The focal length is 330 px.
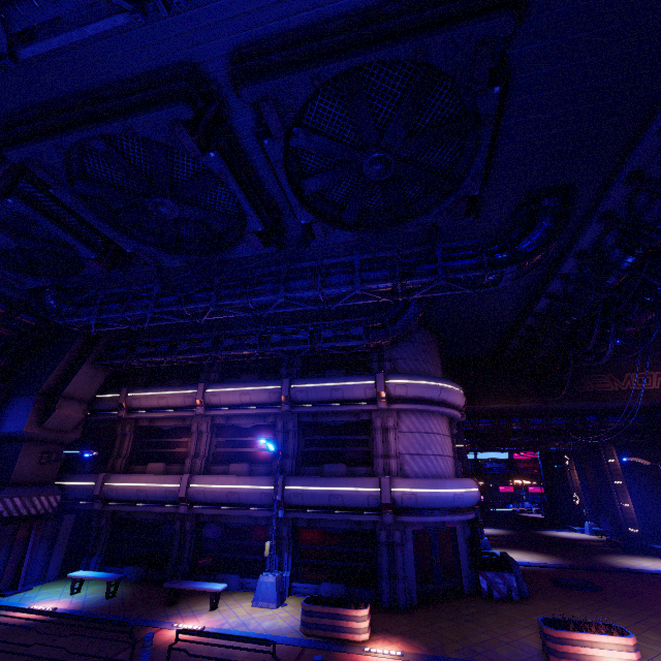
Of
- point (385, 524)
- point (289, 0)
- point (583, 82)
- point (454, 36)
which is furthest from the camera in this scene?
point (385, 524)

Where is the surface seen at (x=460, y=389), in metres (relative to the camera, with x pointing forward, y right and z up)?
(17.41, 6.83, -3.13)

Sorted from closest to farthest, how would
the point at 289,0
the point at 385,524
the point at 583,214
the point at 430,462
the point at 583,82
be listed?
1. the point at 289,0
2. the point at 583,82
3. the point at 583,214
4. the point at 385,524
5. the point at 430,462

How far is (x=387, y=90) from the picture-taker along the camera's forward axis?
22.6 ft

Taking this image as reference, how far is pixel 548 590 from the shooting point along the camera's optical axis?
50.4ft

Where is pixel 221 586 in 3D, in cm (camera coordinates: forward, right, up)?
(1291, -426, -999)

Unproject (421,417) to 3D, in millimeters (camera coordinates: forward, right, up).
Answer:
(16219, 4485, -4283)

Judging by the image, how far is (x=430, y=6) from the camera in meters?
5.84

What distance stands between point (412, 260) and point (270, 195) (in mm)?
4953

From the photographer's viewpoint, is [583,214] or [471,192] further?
[583,214]

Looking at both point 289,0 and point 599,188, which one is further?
point 599,188

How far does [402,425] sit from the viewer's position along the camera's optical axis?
52.3 ft

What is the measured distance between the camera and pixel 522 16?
218 inches

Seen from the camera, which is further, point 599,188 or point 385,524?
point 385,524

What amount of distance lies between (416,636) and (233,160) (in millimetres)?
15211

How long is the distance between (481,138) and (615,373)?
21.9m

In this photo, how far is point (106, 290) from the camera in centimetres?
1280

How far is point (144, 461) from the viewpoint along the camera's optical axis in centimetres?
1864

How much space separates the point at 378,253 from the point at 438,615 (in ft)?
44.3

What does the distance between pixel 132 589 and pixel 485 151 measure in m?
21.2

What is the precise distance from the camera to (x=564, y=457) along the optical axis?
120 ft

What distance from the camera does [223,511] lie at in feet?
51.1

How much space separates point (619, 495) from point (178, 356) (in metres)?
35.7
